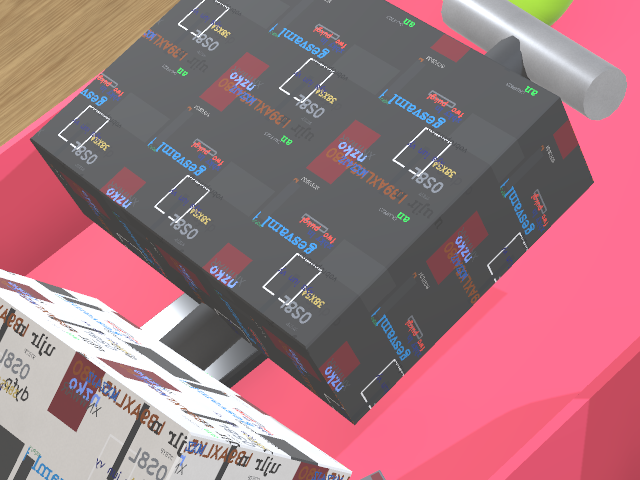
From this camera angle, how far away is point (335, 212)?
2.814ft

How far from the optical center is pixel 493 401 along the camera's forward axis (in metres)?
0.893

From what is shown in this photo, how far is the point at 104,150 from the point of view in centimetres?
93.3

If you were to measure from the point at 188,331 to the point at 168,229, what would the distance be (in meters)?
0.057

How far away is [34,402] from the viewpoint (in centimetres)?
74.1

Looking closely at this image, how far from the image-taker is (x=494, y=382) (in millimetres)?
902

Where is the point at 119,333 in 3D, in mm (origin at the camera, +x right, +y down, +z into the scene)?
(-83, 39, 816)

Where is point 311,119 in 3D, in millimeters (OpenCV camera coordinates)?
(-4, -55, 897)

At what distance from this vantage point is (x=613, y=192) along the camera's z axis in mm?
981

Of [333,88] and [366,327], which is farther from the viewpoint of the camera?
[333,88]

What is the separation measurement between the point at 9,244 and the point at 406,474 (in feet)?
0.967

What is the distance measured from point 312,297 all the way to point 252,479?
126 mm

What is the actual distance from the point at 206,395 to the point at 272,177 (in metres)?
0.142

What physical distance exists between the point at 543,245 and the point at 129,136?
20.8cm

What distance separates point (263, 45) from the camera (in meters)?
0.937

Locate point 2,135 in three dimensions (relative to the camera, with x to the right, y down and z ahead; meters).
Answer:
(-0.488, -0.161, 3.037)

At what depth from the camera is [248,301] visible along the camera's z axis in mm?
845

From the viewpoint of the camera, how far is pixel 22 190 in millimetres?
1055

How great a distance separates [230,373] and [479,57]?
19.7 cm
